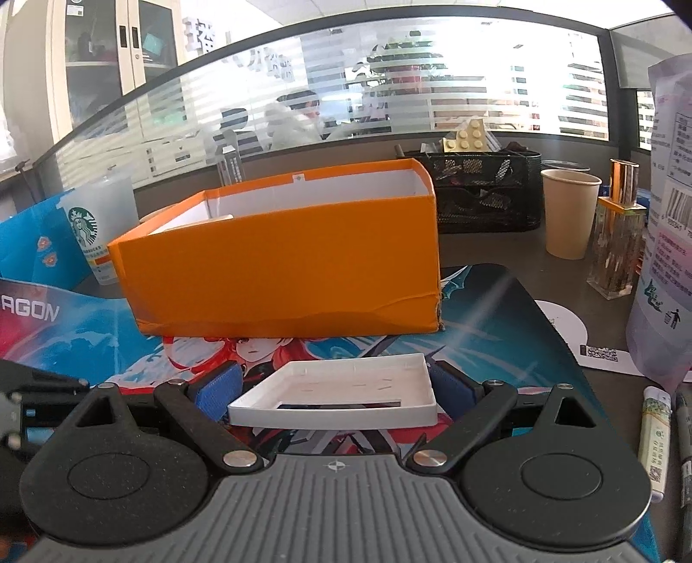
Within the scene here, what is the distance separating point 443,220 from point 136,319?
39.0 centimetres

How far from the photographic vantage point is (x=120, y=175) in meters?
0.416

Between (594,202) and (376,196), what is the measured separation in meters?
0.260

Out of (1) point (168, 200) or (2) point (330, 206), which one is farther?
(1) point (168, 200)

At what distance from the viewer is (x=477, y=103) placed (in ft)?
1.328

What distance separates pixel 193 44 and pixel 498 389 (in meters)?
2.606

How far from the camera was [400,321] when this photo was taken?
0.228 m

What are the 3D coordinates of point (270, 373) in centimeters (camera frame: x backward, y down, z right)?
(-22.2, 6.1, -4.5)

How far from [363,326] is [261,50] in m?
0.488

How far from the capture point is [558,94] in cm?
35.5

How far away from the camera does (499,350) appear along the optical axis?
7.85 inches

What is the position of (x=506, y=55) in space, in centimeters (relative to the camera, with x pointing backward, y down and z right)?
(-35.0, -36.0, 26.8)

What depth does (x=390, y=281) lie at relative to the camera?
0.701ft

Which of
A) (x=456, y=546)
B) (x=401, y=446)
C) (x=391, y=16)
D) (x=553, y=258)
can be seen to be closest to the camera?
(x=456, y=546)

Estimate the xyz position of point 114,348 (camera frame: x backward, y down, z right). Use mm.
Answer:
(-278, 64, -229)

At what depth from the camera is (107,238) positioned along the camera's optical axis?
1.412 ft

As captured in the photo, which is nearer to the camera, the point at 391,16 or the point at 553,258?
the point at 553,258

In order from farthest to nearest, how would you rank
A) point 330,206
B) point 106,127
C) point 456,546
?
point 106,127, point 330,206, point 456,546

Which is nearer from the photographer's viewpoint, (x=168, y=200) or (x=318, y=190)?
(x=318, y=190)

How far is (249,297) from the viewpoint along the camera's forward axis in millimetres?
237

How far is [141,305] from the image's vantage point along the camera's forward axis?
27.0cm

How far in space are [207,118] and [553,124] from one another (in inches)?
23.62

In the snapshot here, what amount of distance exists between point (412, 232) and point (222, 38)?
2.978 meters
